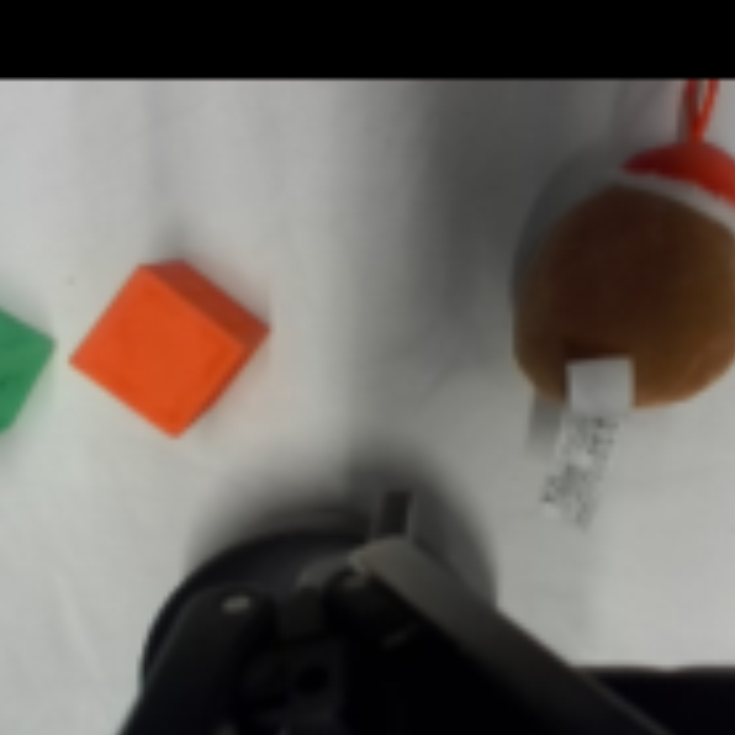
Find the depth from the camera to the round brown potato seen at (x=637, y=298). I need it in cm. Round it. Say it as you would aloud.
twenty-five centimetres

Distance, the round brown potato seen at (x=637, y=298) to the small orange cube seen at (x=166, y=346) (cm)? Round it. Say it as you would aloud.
twenty centimetres

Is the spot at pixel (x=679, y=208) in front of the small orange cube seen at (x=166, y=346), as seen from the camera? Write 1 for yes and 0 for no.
1

